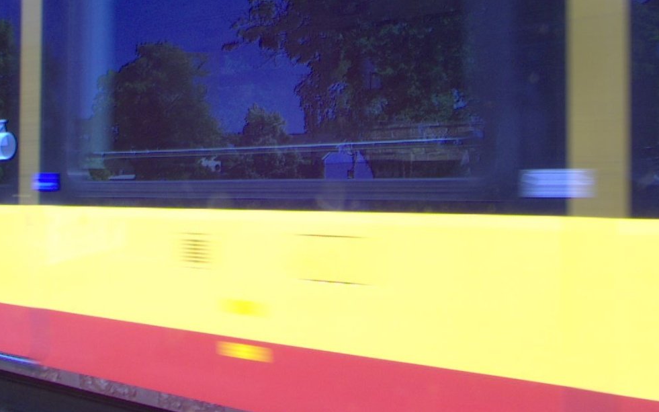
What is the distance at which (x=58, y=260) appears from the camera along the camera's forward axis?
10.3 feet

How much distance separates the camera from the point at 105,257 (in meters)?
2.98

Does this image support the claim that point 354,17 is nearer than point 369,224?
No

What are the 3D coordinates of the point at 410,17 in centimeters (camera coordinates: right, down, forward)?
(60, -135, 491)

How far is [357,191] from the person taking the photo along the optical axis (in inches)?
92.3

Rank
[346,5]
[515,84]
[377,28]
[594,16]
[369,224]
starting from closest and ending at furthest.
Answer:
[594,16] → [515,84] → [369,224] → [346,5] → [377,28]

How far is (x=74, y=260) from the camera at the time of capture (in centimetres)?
309

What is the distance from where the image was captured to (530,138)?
207 cm

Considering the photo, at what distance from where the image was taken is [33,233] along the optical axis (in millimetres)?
3229

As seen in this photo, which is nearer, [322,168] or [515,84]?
[515,84]

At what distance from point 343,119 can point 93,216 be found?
1.27 m

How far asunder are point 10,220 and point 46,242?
1.00ft

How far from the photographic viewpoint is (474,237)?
2166mm

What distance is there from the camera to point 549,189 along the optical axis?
6.64 feet

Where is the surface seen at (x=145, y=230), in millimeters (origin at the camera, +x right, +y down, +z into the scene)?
(-809, 103, 2853)

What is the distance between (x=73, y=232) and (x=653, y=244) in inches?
95.1

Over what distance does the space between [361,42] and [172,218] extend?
1123 mm

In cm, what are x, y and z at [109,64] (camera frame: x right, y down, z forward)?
(-181, -111, 527)

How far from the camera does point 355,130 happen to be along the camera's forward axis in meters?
2.31

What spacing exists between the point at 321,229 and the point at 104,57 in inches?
187

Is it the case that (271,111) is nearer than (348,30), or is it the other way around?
(271,111)

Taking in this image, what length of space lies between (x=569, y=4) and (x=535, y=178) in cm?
50

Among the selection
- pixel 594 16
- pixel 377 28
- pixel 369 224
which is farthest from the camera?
pixel 377 28
